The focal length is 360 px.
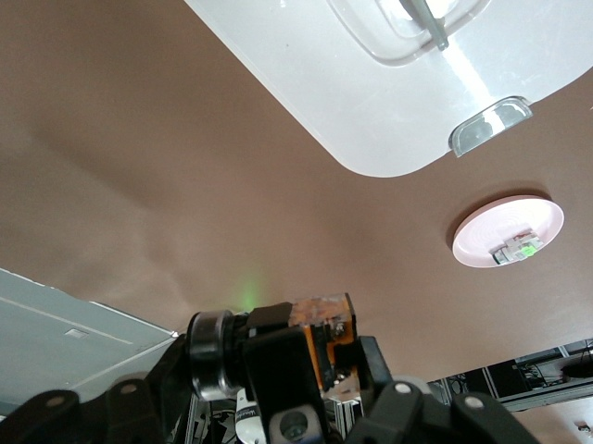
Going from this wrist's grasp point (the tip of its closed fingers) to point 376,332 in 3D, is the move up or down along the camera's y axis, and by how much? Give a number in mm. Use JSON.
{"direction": "down", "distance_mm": 213}

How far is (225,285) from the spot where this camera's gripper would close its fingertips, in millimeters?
582

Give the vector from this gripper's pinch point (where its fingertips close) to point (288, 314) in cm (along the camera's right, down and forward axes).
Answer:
(0.6, -2.6, -1.6)

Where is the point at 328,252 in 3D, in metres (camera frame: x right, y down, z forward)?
(0.053, 0.048, 0.663)

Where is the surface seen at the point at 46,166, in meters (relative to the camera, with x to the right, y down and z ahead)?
(-0.347, -0.083, 0.489)

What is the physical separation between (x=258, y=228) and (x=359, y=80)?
1.228 feet

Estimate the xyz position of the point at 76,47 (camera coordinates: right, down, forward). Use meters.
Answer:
(-0.238, -0.191, 0.379)

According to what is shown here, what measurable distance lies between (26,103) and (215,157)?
226 mm

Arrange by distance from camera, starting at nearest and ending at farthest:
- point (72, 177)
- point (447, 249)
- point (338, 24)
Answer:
point (338, 24), point (72, 177), point (447, 249)

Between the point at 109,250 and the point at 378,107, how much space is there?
54.0cm

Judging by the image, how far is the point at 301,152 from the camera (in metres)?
0.494

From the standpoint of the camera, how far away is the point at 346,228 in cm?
61.7

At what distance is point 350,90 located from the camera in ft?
0.900

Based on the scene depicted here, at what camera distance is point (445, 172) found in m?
0.535

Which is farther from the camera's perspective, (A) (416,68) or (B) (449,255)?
(B) (449,255)

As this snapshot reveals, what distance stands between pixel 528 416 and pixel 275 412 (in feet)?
6.540

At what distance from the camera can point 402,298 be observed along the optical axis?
0.803 m

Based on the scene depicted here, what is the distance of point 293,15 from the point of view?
0.233m

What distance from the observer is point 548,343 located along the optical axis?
1.045 metres

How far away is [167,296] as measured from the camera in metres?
0.744

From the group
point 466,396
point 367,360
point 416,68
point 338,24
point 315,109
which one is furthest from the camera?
point 315,109

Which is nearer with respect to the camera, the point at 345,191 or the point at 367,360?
the point at 367,360

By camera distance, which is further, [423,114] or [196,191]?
[196,191]

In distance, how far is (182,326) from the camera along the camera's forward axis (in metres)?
0.846

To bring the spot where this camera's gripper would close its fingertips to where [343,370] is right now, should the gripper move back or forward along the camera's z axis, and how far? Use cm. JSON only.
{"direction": "back", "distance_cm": 2.7}

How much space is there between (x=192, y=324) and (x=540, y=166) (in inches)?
22.68

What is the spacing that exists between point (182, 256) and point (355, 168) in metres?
0.428
